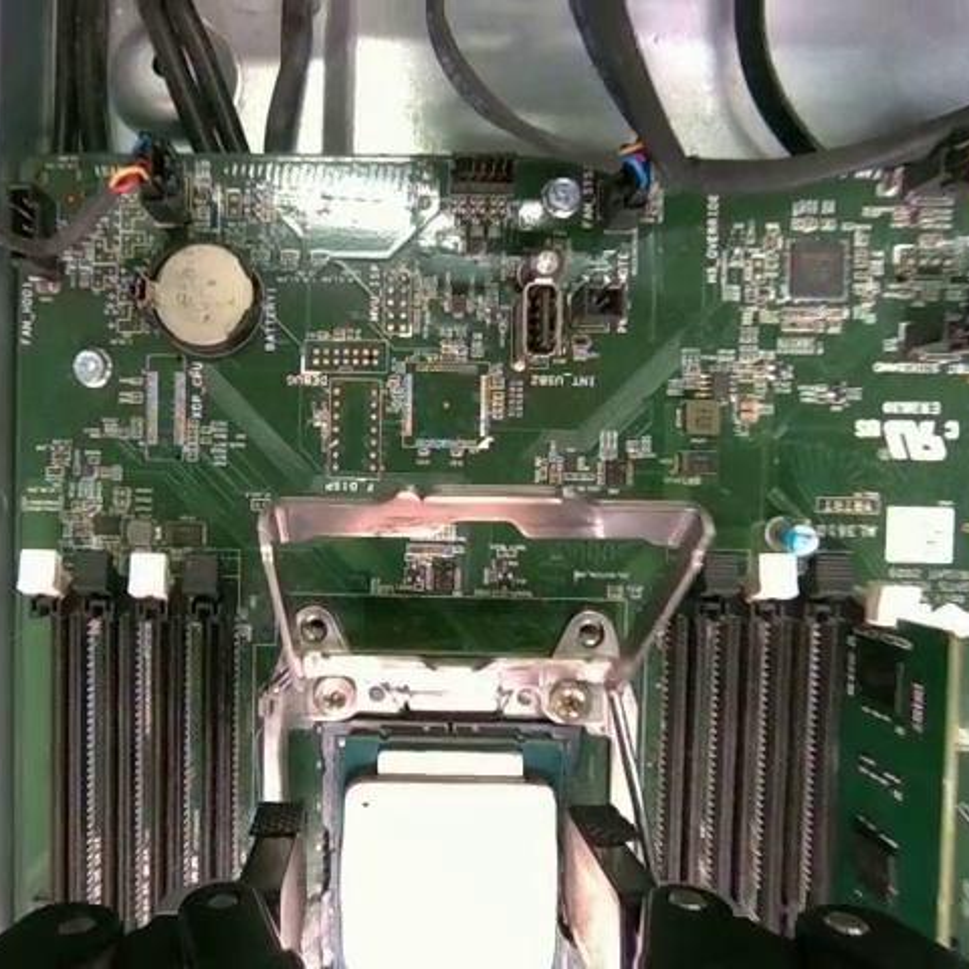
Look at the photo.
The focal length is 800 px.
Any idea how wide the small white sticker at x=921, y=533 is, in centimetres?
1.3 cm.

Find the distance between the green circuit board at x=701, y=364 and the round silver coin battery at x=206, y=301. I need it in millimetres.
99 mm.

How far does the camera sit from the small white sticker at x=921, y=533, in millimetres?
160 mm.

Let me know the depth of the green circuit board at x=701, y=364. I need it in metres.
0.160 m.

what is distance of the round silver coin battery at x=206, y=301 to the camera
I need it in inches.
6.1 in.

